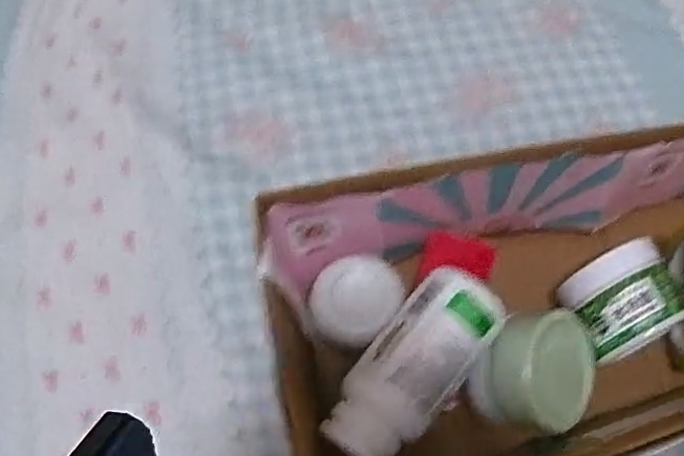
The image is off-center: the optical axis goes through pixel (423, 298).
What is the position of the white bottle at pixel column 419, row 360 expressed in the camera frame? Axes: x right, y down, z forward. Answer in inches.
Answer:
(-0.2, 2.3, 12.2)
